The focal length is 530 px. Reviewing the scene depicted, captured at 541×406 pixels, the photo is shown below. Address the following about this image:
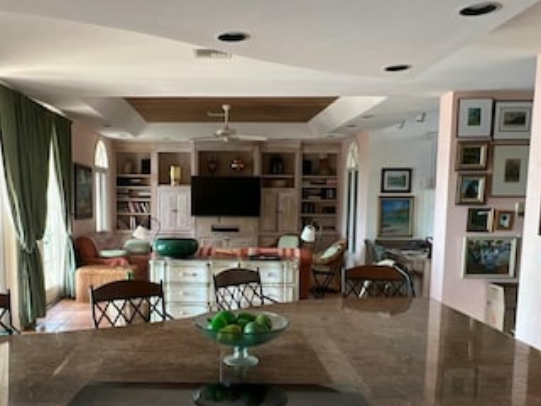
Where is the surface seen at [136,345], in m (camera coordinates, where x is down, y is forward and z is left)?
(0.54, 1.93, 0.51)

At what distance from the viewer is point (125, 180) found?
10.3m

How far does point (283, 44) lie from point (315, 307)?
143 cm

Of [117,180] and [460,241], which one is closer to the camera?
[460,241]

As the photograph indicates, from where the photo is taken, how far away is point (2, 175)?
5.15 meters

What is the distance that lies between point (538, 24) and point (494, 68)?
1.10m

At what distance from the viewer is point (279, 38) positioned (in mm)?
2907

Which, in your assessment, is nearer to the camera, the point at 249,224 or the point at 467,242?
the point at 467,242

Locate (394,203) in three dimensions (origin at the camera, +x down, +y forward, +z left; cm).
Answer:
(6, 916, -203)

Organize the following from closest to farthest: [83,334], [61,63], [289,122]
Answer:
[83,334]
[61,63]
[289,122]

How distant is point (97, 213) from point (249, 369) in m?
7.82

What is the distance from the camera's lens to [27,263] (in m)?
5.49

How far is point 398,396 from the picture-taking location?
4.97 ft

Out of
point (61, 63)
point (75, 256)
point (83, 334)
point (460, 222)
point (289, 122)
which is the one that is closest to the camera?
point (83, 334)

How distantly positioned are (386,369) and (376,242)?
7.16 meters

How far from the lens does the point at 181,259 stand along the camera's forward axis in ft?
16.8

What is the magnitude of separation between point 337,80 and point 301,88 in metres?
0.52

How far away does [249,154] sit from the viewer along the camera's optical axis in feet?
33.9

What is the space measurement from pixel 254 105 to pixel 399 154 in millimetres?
2877

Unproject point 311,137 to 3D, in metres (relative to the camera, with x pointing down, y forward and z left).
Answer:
(-1.14, 10.04, -0.72)

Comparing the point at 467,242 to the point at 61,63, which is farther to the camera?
the point at 467,242

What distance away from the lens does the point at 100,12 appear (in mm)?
2470

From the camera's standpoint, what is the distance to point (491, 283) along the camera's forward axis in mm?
5460
